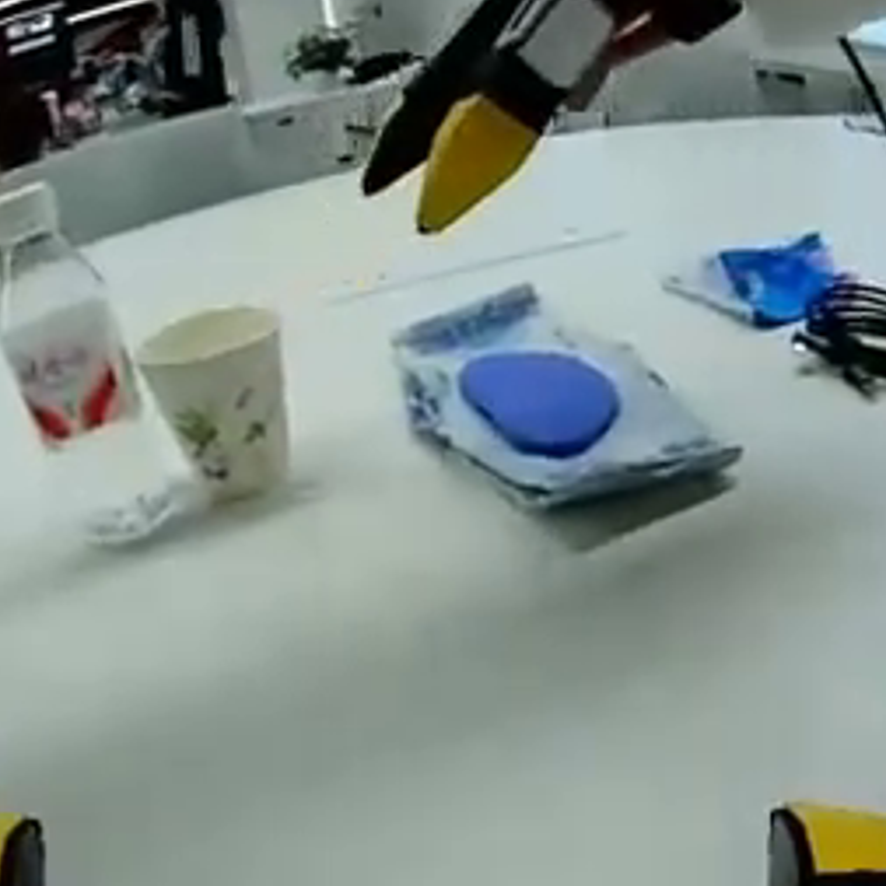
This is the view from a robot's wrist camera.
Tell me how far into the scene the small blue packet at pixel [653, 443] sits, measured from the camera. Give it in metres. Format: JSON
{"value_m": 0.346}

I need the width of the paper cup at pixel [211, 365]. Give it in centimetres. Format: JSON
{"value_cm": 5.9}

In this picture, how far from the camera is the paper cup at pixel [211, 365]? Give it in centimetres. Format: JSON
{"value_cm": 32.2}

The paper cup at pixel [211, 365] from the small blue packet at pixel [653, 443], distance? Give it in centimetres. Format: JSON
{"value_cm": 21.1}

